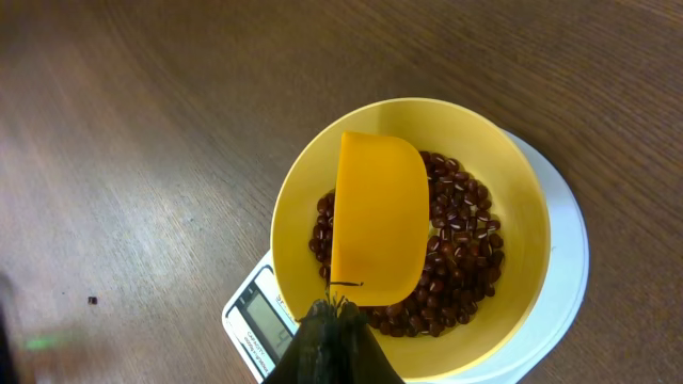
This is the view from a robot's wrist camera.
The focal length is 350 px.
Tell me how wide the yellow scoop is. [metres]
I'd say 0.032 m.
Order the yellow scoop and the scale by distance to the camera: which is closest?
That would be the yellow scoop.
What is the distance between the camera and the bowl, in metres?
It's roughly 0.165 m from the lens.
